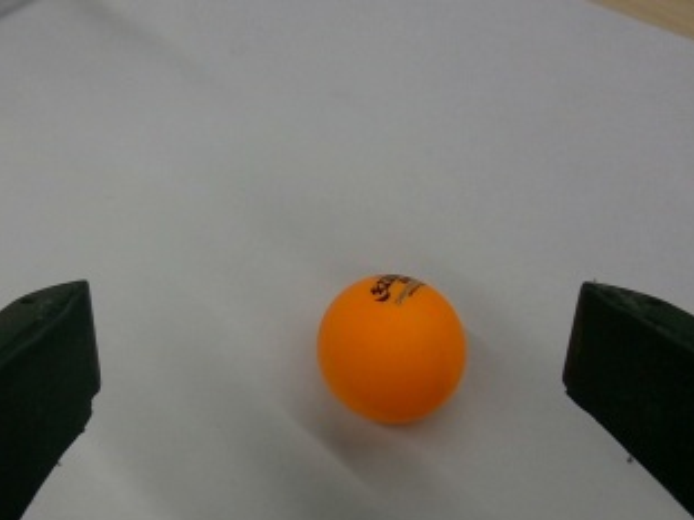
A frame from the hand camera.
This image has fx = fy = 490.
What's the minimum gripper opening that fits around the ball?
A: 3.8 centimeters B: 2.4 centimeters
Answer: A
